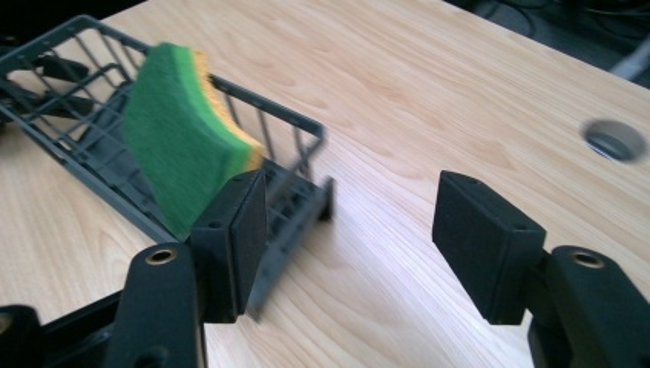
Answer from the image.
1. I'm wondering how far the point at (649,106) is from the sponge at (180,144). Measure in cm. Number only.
41.0
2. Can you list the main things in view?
Sponge, dark rack, gripper jaws, wood-grain table, round hole in the table, cables
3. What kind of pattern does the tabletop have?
The tabletop has a light wood-grain pattern with fine streaks.
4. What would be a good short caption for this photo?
Green and yellow sponge in a dark rack
